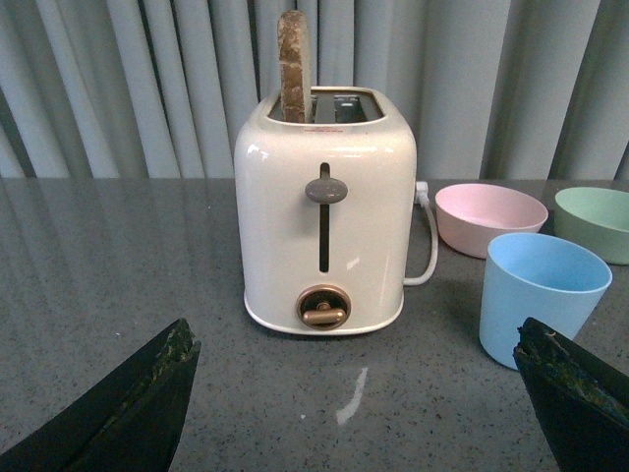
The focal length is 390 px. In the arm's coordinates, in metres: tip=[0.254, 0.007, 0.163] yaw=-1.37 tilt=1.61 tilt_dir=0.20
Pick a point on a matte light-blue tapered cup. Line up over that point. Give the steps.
Matte light-blue tapered cup: pixel (543, 277)
Where the gripper would land: below the image
Error right in the image ≈ 0.172 m
Error up in the image ≈ 0.172 m
Image right, in the arm's axes = (cos(yaw), sin(yaw)) = (cos(-1.37), sin(-1.37)) = (0.199, -0.980)
Image up, in the arm's axes = (-sin(yaw), cos(yaw)) = (0.980, 0.199)
Move = error right * image right + error up * image up = 0.172 * (0.199, -0.980) + 0.172 * (0.980, 0.199) = (0.203, -0.134) m
Target = tip + move = (0.254, 0.007) + (0.203, -0.134) = (0.457, -0.127) m
Length of the move = sqrt(0.203^2 + (-0.134)^2) = 0.243 m
Lined up before the move (within 0.02 m)? 0.243 >= 0.02, so no
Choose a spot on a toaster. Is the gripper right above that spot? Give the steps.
Toaster: pixel (326, 184)
Where the gripper would land: below the image
Error right in the image ≈ 0.000 m
Error up in the image ≈ 0.129 m
Image right, in the arm's axes = (cos(yaw), sin(yaw)) = (cos(-1.37), sin(-1.37)) = (0.199, -0.980)
Image up, in the arm's axes = (-sin(yaw), cos(yaw)) = (0.980, 0.199)
Move = error right * image right + error up * image up = 0.000 * (0.199, -0.980) + 0.129 * (0.980, 0.199) = (0.126, 0.026) m
Target = tip + move = (0.254, 0.007) + (0.126, 0.026) = (0.380, 0.033) m
Length of the move = sqrt(0.126^2 + 0.026^2) = 0.129 m
Lined up (within 0.02 m)? 0.129 >= 0.02, so no
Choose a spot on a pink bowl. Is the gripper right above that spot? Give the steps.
Pink bowl: pixel (475, 211)
Where the gripper would land: below the image
Error right in the image ≈ 0.197 m
Error up in the image ≈ 0.368 m
Image right, in the arm's axes = (cos(yaw), sin(yaw)) = (cos(-1.37), sin(-1.37)) = (0.199, -0.980)
Image up, in the arm's axes = (-sin(yaw), cos(yaw)) = (0.980, 0.199)
Move = error right * image right + error up * image up = 0.197 * (0.199, -0.980) + 0.368 * (0.980, 0.199) = (0.400, -0.120) m
Target = tip + move = (0.254, 0.007) + (0.400, -0.120) = (0.654, -0.113) m
Length of the move = sqrt(0.400^2 + (-0.120)^2) = 0.418 m
Lined up (within 0.02 m)? 0.418 >= 0.02, so no
